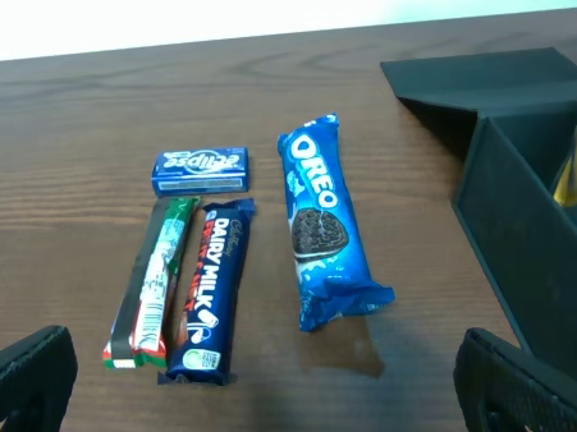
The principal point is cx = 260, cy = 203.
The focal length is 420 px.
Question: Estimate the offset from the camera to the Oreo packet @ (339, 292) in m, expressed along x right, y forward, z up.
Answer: 0.043, 0.229, -0.049

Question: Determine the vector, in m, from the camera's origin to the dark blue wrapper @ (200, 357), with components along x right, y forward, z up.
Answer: -0.034, 0.225, -0.084

